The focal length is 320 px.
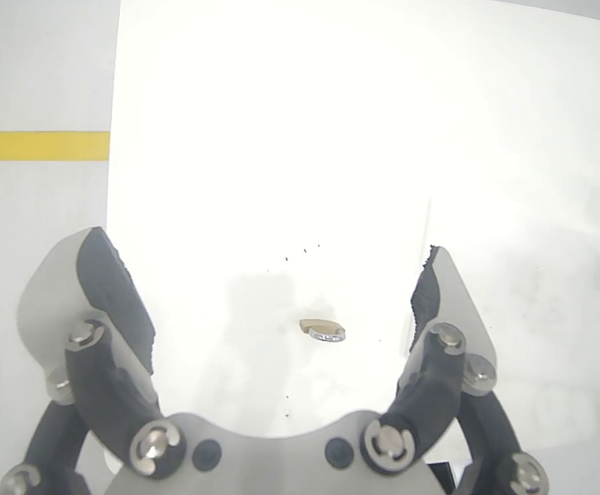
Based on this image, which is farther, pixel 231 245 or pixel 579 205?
pixel 579 205

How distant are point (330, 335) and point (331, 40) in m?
0.359

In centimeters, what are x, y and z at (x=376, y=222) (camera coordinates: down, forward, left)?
(-3.0, 37.9, -9.0)

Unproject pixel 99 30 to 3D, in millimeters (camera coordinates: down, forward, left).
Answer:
(-753, 1000, 693)

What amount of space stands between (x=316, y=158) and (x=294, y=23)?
0.573 feet

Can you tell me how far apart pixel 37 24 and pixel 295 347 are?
1422 mm

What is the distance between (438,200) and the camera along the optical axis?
0.388m

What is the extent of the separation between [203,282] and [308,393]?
6.85 inches

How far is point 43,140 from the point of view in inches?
38.20

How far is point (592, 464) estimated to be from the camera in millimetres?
620

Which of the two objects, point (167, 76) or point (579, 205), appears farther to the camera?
point (579, 205)

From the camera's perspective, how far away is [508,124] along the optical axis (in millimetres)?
405

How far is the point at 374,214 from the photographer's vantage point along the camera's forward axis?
1.243 ft

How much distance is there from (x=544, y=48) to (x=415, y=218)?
31.3 centimetres

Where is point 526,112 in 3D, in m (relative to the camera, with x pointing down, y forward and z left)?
(-0.177, 0.409, -0.299)

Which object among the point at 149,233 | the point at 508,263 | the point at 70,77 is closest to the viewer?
the point at 149,233

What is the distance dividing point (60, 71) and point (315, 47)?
1086mm

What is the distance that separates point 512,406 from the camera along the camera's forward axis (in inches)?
15.40

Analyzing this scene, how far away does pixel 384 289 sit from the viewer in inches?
14.83

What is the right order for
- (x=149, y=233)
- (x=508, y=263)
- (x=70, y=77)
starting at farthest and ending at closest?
(x=70, y=77), (x=508, y=263), (x=149, y=233)

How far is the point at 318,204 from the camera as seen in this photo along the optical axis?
1.221 ft

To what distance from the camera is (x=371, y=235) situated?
1.238ft
